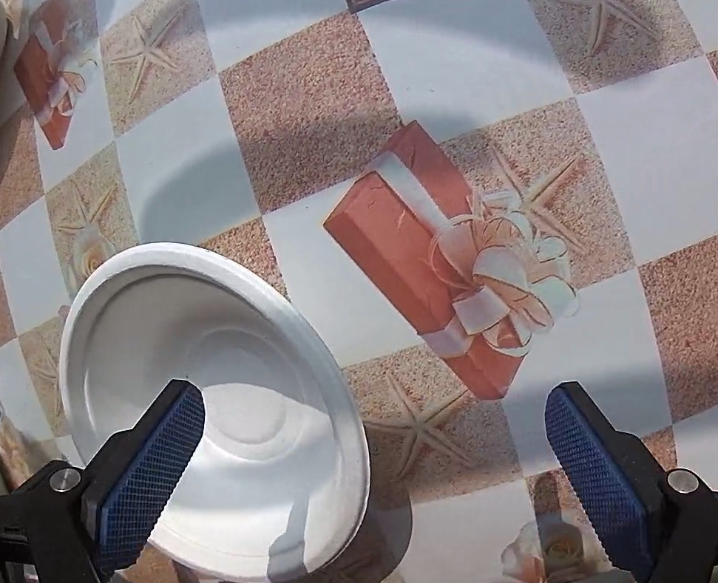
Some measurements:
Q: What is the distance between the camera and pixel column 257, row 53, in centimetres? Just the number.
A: 19
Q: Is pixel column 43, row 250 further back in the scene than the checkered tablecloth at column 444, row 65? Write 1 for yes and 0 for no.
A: 1
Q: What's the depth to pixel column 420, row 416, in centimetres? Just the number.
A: 19
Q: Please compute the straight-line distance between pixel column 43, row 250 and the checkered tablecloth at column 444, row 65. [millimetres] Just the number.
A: 253
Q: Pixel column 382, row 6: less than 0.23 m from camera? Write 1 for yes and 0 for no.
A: 1
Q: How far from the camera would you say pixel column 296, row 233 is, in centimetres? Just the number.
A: 20
